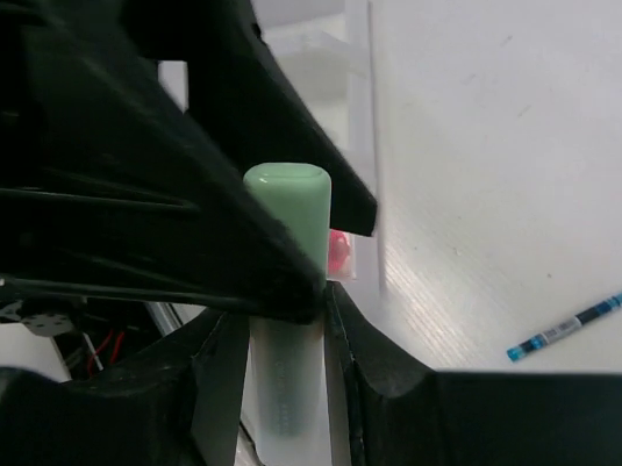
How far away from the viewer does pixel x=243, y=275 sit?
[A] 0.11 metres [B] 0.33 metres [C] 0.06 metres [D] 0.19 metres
[A]
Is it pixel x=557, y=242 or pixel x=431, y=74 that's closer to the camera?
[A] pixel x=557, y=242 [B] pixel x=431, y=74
[A]
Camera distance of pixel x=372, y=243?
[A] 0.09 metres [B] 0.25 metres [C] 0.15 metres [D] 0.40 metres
[D]
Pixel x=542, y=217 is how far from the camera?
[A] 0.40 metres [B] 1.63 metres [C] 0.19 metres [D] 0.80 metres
[A]
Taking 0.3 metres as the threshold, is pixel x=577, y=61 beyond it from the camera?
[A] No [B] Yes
[B]
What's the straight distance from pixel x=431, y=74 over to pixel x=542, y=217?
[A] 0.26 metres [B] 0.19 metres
[B]
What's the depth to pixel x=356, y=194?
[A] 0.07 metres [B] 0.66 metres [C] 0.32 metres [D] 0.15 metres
[D]
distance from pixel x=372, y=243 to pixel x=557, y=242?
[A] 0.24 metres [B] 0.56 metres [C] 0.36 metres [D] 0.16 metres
[D]
